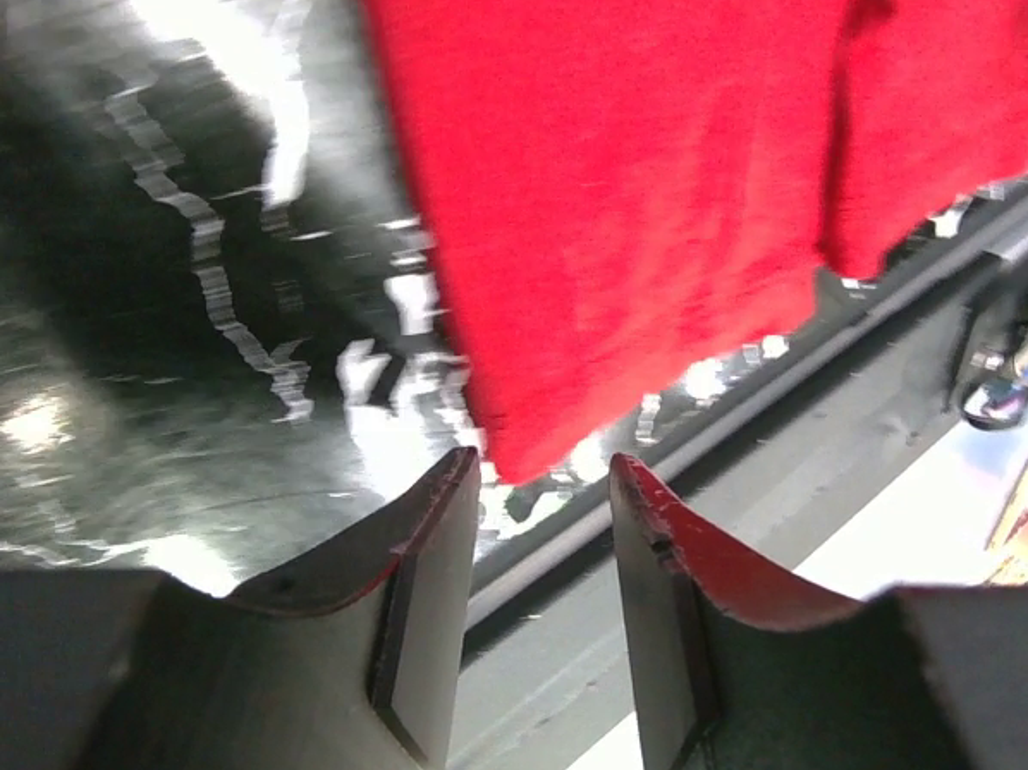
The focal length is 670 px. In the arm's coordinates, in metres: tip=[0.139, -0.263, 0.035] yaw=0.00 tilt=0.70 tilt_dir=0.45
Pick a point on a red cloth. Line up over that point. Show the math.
Red cloth: at (643, 145)
Where the gripper would land: (503, 432)
Gap right in the picture ≈ 0.040 m
Gap up in the picture ≈ 0.061 m
Picture right, in the arm's axes = (cos(yaw), sin(yaw)) = (cos(0.00), sin(0.00)) = (1.000, 0.000)
Picture up, in the arm's axes = (-sin(yaw), cos(yaw)) = (0.000, 1.000)
Move = gap right · picture right + gap up · picture up = 0.040 · (1.000, 0.000) + 0.061 · (0.000, 1.000) = (0.040, 0.061) m
New position = tip + move = (0.139, -0.263) + (0.040, 0.061) = (0.179, -0.202) m
Length of the move = √(0.040² + 0.061²) = 0.073 m
Already lined up (within 0.02 m)? 0.073 ≥ 0.02, so no
